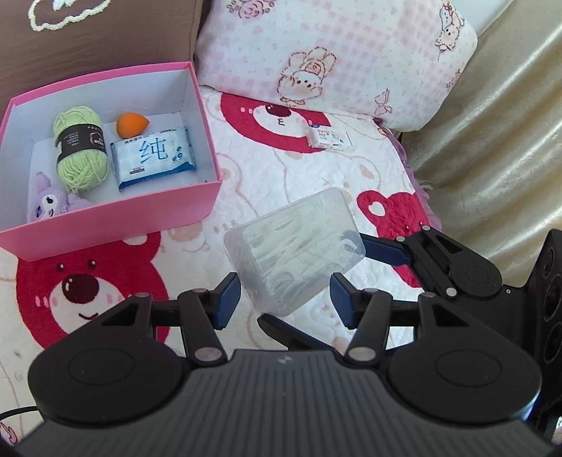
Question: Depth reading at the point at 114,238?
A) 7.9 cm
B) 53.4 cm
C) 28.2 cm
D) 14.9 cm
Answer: C)

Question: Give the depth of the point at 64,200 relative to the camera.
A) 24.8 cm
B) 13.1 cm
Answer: A)

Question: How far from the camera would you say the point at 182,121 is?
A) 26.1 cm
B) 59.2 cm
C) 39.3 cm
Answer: C)

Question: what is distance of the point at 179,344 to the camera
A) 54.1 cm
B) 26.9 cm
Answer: B)

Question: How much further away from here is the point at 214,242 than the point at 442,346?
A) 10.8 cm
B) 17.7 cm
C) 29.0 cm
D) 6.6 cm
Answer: C)

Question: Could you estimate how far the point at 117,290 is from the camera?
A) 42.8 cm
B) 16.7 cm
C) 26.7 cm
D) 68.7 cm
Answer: C)

